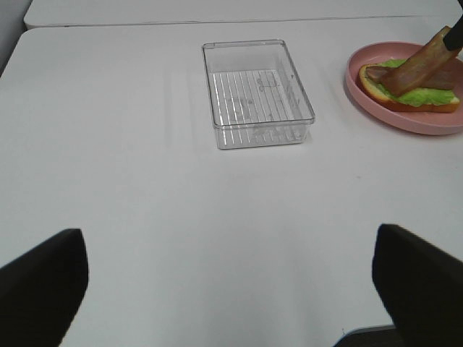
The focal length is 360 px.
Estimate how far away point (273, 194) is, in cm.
43.6
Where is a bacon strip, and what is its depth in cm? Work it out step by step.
Location: (432, 56)
Edge pixels: (414, 54), (432, 75)
Size in pixels = √((432 − 414)² + (75 − 54)²) = 28 px
True size ≈ 3.9 cm
Depth = focal length × true size ÷ size in pixels = 360 × 3.9 ÷ 28 = 50.1 cm
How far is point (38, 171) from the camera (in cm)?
44.9
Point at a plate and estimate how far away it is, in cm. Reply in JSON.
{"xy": [428, 123], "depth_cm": 48.5}
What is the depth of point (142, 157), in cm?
46.7
